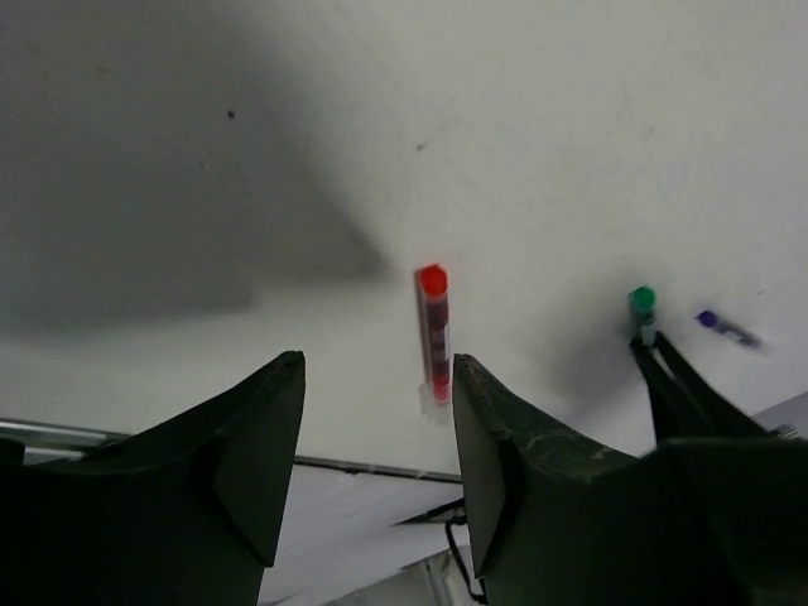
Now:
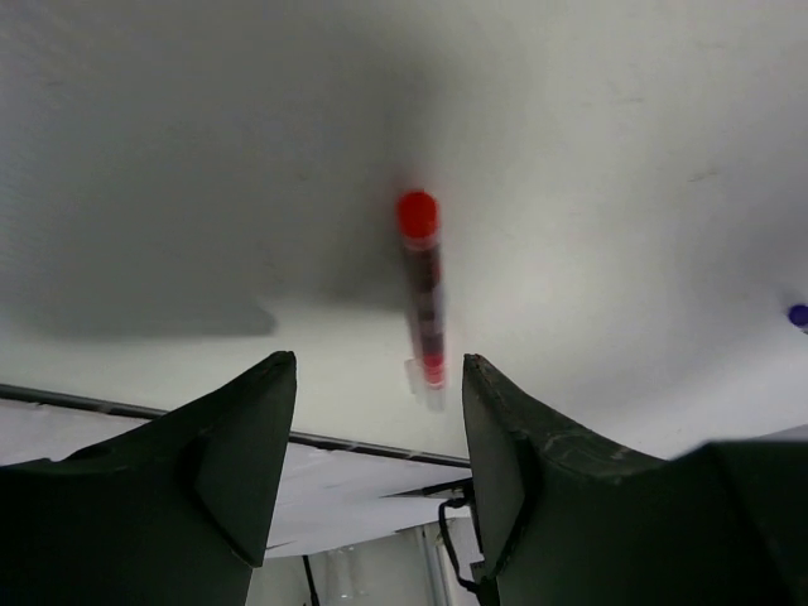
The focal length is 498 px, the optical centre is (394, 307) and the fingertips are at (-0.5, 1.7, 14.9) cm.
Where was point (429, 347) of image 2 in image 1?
[438, 371]
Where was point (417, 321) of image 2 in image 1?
[429, 352]
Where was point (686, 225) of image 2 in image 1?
[606, 267]
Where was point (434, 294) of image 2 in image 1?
[445, 331]
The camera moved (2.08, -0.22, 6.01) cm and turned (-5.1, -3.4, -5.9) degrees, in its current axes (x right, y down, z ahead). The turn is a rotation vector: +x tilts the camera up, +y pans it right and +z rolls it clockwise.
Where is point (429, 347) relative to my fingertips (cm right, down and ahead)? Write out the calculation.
Same point in image 1: (438, 371)
Lens distortion: small
Corrected for the turn = (438, 371) rotated by (5.1, 3.4, 5.9) degrees = (463, 332)
Parallax in x = 463 - 429 = 34 px
Pixels from centre = 463 - 394 = 69 px
Depth = (focal length * move right - pixels from centre * move ahead) / parallax = (498 * 2.08 - 69 * 6.01) / 34 = (1035.84 - 414.69) / 34 = 621.15 / 34 = 18.3 cm
Right of the camera = (x - centre x) * depth / focal length = (429 - 394) * 18.3 / 498 = 1.3 cm
Down from the camera = (y - centre y) * depth / focal length = (347 - 307) * 18.3 / 498 = 1.5 cm
From the fingertips = (right, down, depth) - fingertips = (1.3, 1.5, 18.3) - (-0.5, 1.7, 14.9) = (1.8, -0.2, 3.4) cm
Between the fingers? no
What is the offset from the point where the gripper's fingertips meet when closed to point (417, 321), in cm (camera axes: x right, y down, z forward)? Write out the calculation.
Same point in image 1: (429, 352)
Lens distortion: small
Corrected for the turn = (429, 352) rotated by (5.1, 3.4, 5.9) degrees = (456, 313)
Parallax in x = 456 - 417 = 39 px
Pixels from centre = 456 - 394 = 62 px
Depth = (focal length * move right - pixels from centre * move ahead) / parallax = (498 * 2.08 - 62 * 6.01) / 39 = (1035.84 - 372.62) / 39 = 663.22 / 39 = 17.0 cm
Right of the camera = (x - centre x) * depth / focal length = (417 - 394) * 17.0 / 498 = 0.8 cm
Down from the camera = (y - centre y) * depth / focal length = (321 - 307) * 17.0 / 498 = 0.5 cm
From the fingertips = (right, down, depth) - fingertips = (0.8, 0.5, 17.0) - (-0.5, 1.7, 14.9) = (1.3, -1.2, 2.1) cm
Between the fingers? no
